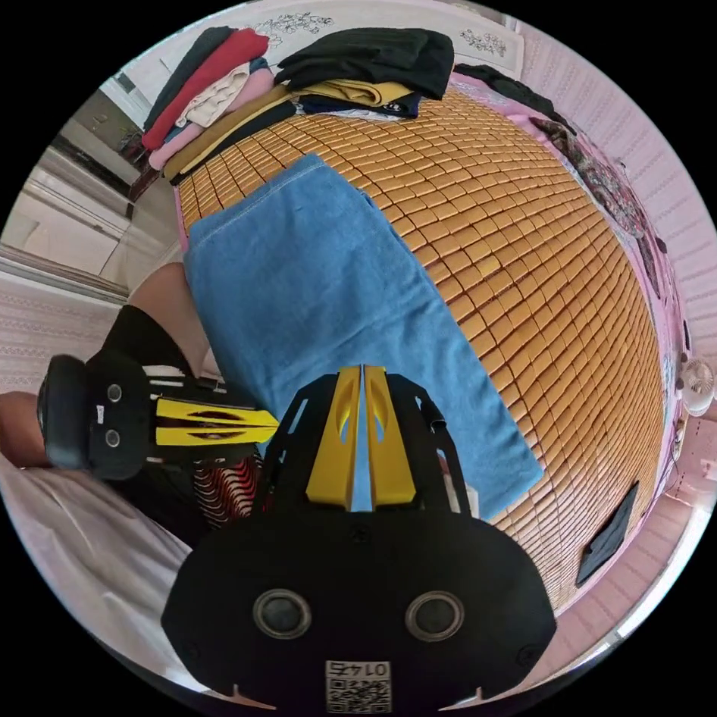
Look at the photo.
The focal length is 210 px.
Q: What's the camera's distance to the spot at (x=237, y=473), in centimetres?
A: 29.2
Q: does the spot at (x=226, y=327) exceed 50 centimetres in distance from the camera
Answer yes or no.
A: No
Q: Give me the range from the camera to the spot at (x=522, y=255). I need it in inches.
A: 8.6
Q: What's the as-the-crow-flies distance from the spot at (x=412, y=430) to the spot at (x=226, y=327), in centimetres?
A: 21.8
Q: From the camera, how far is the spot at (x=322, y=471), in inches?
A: 2.5
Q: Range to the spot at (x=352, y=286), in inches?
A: 8.0
